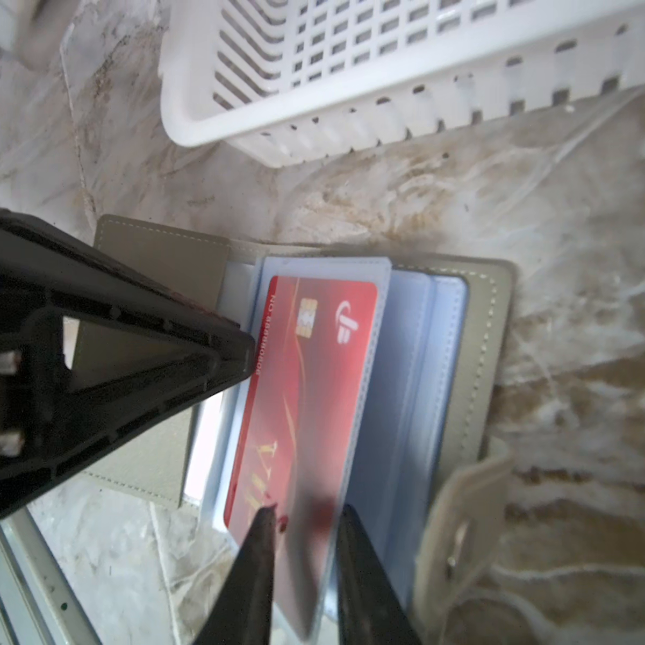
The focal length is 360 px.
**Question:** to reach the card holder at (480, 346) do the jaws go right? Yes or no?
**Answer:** yes

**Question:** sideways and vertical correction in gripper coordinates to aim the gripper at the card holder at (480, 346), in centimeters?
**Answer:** 4.7 to the right; 3.8 up

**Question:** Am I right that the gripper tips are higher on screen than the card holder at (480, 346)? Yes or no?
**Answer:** no

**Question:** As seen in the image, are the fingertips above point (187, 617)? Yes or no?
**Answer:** yes

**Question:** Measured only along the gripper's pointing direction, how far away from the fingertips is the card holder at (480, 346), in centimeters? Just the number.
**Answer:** 2.3

